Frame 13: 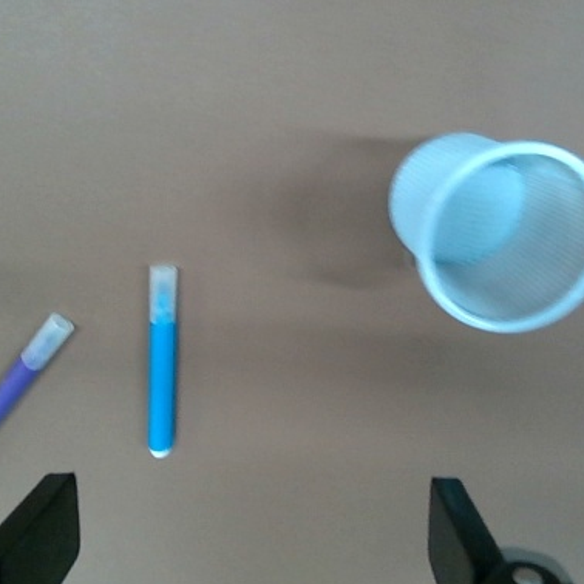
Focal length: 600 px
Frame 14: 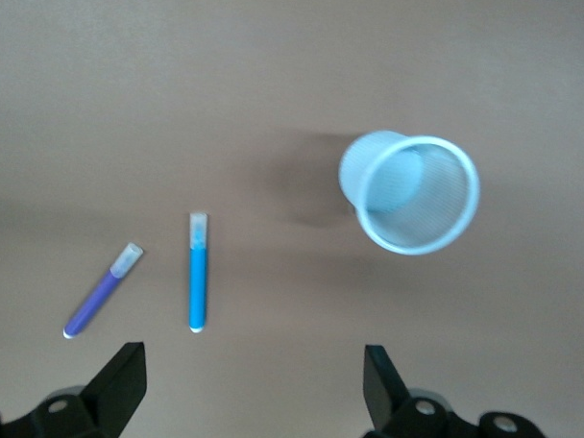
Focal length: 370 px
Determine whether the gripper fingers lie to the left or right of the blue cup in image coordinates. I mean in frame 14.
left
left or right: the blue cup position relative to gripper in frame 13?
right
